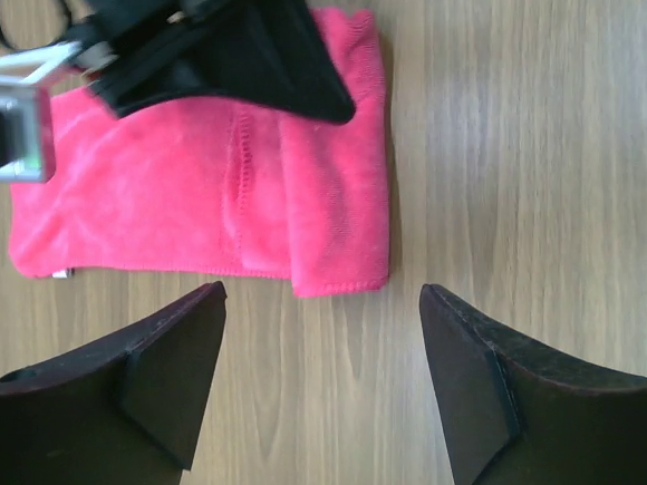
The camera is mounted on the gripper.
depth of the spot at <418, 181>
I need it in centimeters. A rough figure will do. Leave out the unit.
24

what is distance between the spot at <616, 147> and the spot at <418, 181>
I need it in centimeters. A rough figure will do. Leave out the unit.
9

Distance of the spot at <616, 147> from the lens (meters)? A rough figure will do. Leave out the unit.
0.20

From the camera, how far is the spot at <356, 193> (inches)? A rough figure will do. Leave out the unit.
9

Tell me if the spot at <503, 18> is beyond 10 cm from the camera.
yes

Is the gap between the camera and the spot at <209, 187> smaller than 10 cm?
no

